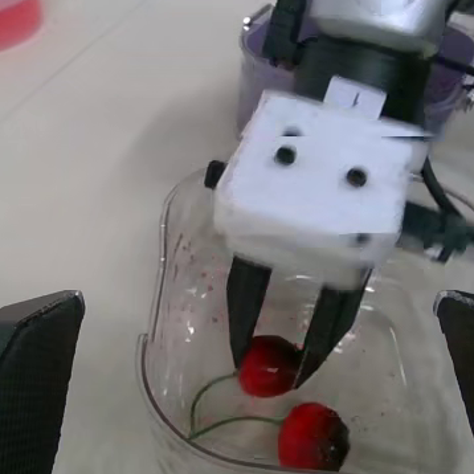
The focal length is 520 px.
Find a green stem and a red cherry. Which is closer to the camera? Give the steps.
Green stem: at (228, 421), depth ≈ 24.1 cm
Red cherry: at (313, 441), depth ≈ 21.1 cm
Comparison: 21.1 < 24.1
Answer: red cherry
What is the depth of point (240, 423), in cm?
24.1
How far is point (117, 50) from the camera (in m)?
0.486
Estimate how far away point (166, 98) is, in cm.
43.3
